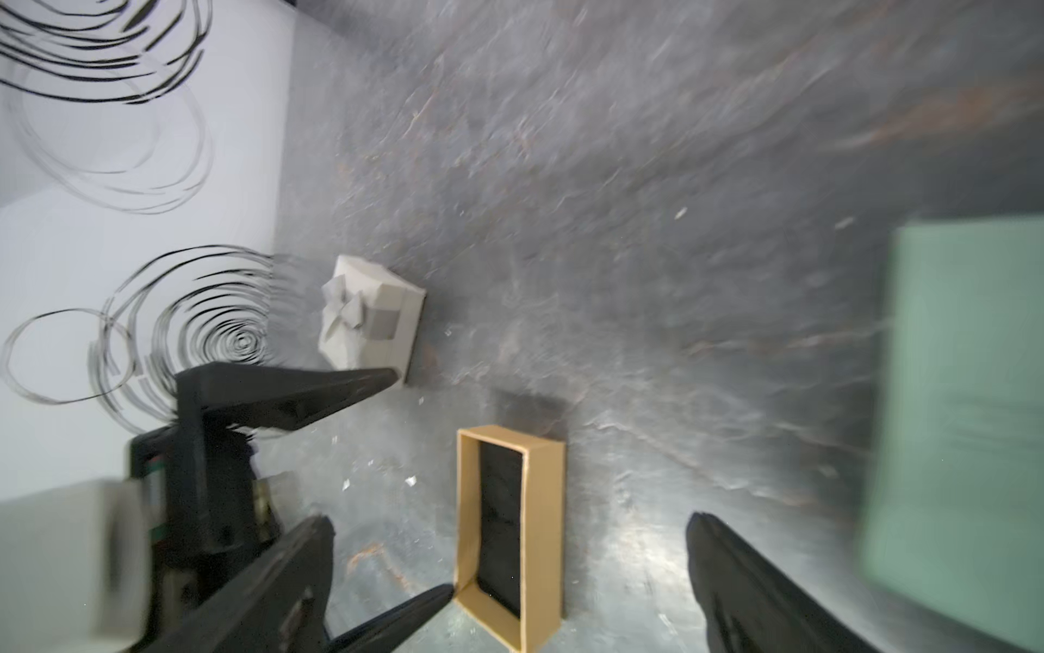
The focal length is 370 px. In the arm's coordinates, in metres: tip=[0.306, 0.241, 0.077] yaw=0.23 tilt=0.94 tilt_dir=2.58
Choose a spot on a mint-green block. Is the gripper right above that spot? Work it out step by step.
Mint-green block: pixel (937, 452)
Spot straight below the gripper: (634, 484)
Error right in the picture: about 0.081 m
Error up in the picture: about 0.021 m
Picture right, in the arm's axes = (cos(yaw), sin(yaw)) = (cos(0.23), sin(0.23)) = (0.974, 0.228)
Picture up, in the arm's axes = (-sin(yaw), cos(yaw)) = (-0.228, 0.974)
Move = error right * picture right + error up * picture up = 0.081 * (0.974, 0.228) + 0.021 * (-0.228, 0.974) = (0.074, 0.039) m
New position = tip + move = (0.306, 0.241) + (0.074, 0.039) = (0.380, 0.280) m
Length of the move = sqrt(0.074^2 + 0.039^2) = 0.084 m
Lined up (within 0.02 m)? 0.084 >= 0.02, so no
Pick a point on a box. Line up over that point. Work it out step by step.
Box: pixel (523, 631)
Spot straight below the gripper: (634, 484)
Error right in the picture: about -0.039 m
Error up in the picture: about -0.056 m
Picture right, in the arm's axes = (cos(yaw), sin(yaw)) = (cos(0.23), sin(0.23)) = (0.974, 0.228)
Picture up, in the arm's axes = (-sin(yaw), cos(yaw)) = (-0.228, 0.974)
Move = error right * picture right + error up * picture up = -0.039 * (0.974, 0.228) + (-0.056) * (-0.228, 0.974) = (-0.025, -0.063) m
New position = tip + move = (0.306, 0.241) + (-0.025, -0.063) = (0.281, 0.178) m
Length of the move = sqrt((-0.025)^2 + (-0.063)^2) = 0.068 m
Lined up before the move (within 0.02 m)? 0.068 >= 0.02, so no
